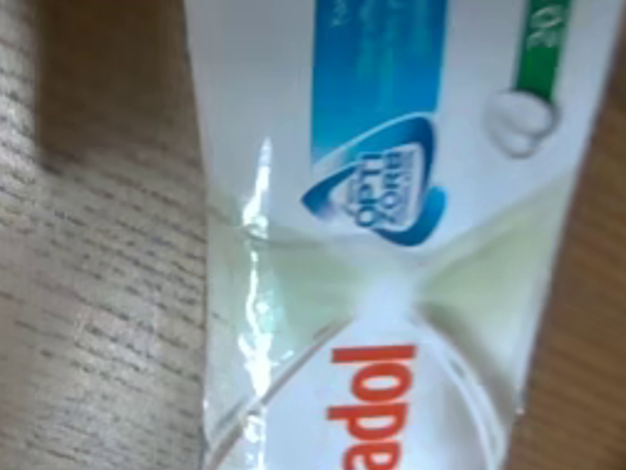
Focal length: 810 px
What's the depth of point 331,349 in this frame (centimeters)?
approx. 11.0 centimeters

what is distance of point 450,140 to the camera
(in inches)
approx. 3.7 inches

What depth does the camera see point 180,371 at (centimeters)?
approx. 15.4 centimeters

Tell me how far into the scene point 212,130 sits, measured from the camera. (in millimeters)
approx. 92 millimeters

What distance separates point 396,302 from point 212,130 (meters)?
approx. 0.034 meters

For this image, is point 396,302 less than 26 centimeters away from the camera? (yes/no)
yes

